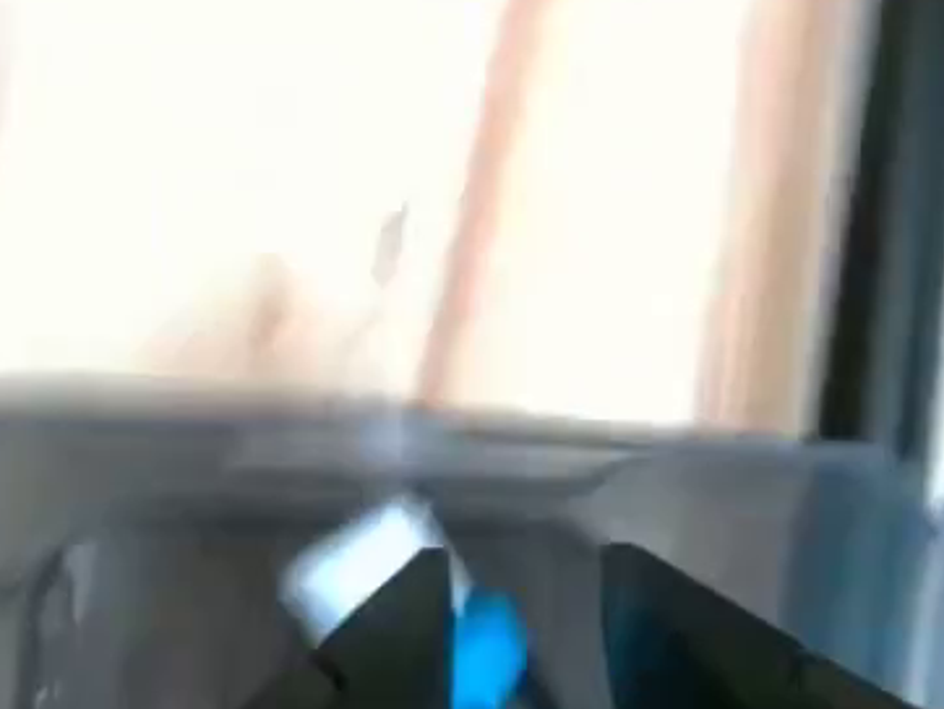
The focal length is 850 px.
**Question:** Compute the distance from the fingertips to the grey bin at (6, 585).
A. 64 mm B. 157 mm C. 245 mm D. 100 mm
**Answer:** D

